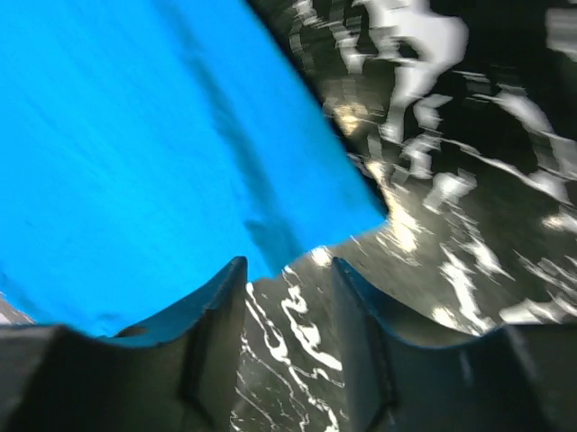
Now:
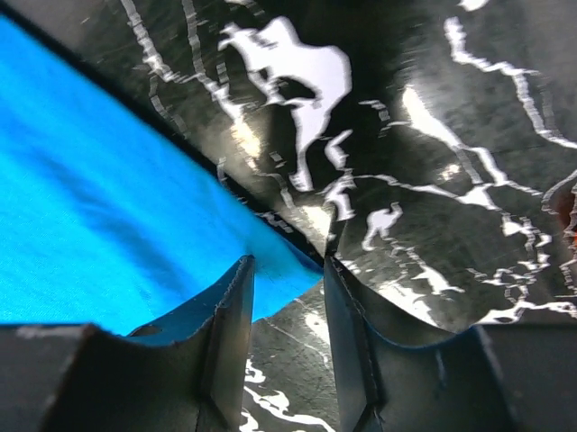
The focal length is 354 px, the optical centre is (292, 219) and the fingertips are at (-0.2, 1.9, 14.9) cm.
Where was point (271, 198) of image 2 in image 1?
[361, 142]
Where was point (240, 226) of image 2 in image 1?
[329, 159]
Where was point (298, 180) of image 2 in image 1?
[384, 129]
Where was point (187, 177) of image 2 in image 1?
[300, 106]
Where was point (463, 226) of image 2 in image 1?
[524, 209]
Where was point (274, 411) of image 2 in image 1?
[304, 343]
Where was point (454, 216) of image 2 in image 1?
[519, 199]
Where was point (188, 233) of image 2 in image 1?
[283, 152]
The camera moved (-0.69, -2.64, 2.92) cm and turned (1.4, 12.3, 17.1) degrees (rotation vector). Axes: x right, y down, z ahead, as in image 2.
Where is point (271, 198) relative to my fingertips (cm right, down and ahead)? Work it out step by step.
Same point in image 1: (361, 142)
Lens distortion: small
Corrected for the turn = (361, 142) rotated by (-1.4, -12.3, -17.1) degrees = (261, 146)
Shift in y = 146 − 198 = -52 px
Pixels from centre = 146 − 219 = -73 px
Depth = (focal length × move down − pixels from centre × move ahead) / shift = (354 × (-2.64) − (-73) × 2.92) / (-52) = (-934.56 − (-213.16)) / (-52) = -721.4 / (-52) = 13.9 cm
Right of the camera = (x − centre x) × depth / focal length = (271 − 292) × 13.9 / 354 = -0.8 cm
Down from the camera = (y − centre y) × depth / focal length = (198 − 219) × 13.9 / 354 = -0.8 cm
From the fingertips = (right, down, depth) − fingertips = (-0.8, -0.8, 13.9) − (-0.2, 1.9, 14.9) = (-0.6, -2.7, -1.0) cm
Between the fingers? no
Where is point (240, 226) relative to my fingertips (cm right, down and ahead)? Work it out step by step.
Same point in image 1: (329, 159)
Lens distortion: small
Corrected for the turn = (329, 159) rotated by (-1.4, -12.3, -17.1) degrees = (236, 171)
Shift in y = 171 − 226 = -55 px
Pixels from centre = 171 − 219 = -48 px
Depth = (focal length × move down − pixels from centre × move ahead) / shift = (354 × (-2.64) − (-48) × 2.92) / (-55) = (-934.56 − (-140.16)) / (-55) = -794.4 / (-55) = 14.4 cm
Right of the camera = (x − centre x) × depth / focal length = (240 − 292) × 14.4 / 354 = -2.1 cm
Down from the camera = (y − centre y) × depth / focal length = (226 − 219) × 14.4 / 354 = 0.3 cm
From the fingertips = (right, down, depth) − fingertips = (-2.1, 0.3, 14.4) − (-0.2, 1.9, 14.9) = (-1.9, -1.6, -0.5) cm
Between the fingers? maybe
